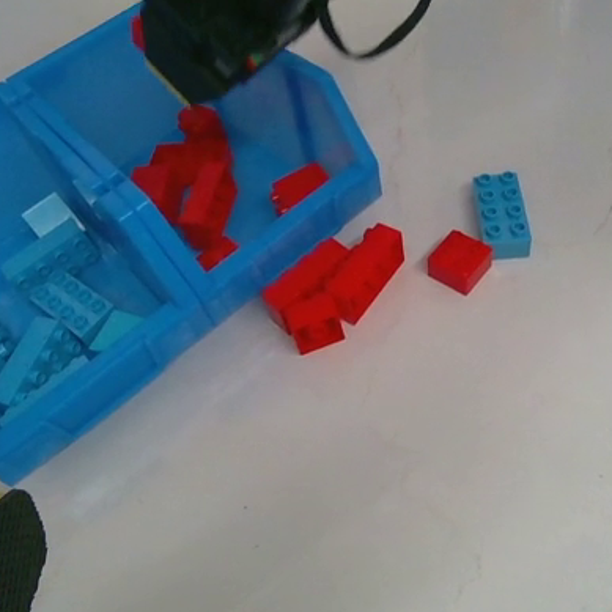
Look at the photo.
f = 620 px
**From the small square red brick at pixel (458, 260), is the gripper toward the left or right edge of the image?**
left

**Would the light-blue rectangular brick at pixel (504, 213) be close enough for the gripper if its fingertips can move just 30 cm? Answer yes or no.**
No

